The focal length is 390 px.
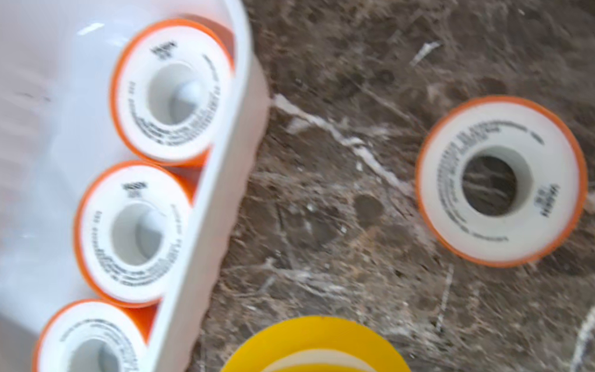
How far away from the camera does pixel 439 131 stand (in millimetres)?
183

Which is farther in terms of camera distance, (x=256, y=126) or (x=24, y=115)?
(x=24, y=115)

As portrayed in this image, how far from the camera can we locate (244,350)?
9.9 centimetres

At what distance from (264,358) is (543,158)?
149 millimetres

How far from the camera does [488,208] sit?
19.6 centimetres

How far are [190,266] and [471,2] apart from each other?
188mm

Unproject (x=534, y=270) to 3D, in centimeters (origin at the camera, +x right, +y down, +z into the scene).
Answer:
(11.8, 4.0, 18.6)

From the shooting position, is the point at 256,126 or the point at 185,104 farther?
the point at 185,104

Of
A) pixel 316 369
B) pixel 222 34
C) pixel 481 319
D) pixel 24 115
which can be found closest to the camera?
pixel 316 369

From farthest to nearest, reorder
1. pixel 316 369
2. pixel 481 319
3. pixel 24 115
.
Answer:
pixel 24 115 → pixel 481 319 → pixel 316 369

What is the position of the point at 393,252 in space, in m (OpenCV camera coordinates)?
(0.051, 0.033, 0.203)

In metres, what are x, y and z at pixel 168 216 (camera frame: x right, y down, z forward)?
(-0.067, 0.015, 0.207)

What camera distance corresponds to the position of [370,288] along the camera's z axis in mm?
204

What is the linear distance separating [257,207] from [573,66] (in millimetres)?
176

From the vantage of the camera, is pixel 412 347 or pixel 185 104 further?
pixel 185 104

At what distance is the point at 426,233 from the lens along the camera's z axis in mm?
201

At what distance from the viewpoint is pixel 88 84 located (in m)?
0.254

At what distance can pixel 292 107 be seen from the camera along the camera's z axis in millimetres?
226

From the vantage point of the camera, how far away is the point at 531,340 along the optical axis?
0.183 meters

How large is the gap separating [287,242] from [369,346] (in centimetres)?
12.3

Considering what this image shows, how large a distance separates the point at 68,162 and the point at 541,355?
0.285m

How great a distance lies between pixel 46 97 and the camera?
0.252 metres

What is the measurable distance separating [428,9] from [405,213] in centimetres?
10.3
